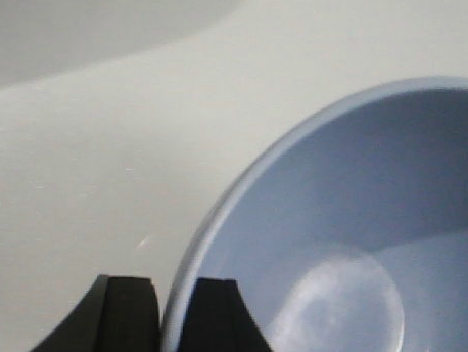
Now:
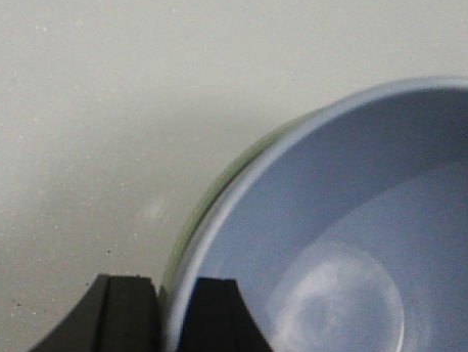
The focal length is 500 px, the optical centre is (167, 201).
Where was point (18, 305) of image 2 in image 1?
hidden
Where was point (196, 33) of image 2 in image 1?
hidden
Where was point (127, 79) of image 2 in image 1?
hidden
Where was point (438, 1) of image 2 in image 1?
out of view
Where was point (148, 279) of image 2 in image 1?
on the gripper
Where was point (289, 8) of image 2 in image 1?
hidden
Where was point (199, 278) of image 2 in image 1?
on the gripper
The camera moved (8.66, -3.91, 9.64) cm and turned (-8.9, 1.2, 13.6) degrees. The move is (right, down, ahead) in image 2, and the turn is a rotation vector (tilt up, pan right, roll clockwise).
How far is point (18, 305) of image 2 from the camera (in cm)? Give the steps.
Same point in image 1: hidden, so can't triangulate
Depth ≈ 17.8 cm
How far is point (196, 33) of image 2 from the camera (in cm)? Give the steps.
Same point in image 1: hidden, so can't triangulate
Depth ≈ 18.8 cm
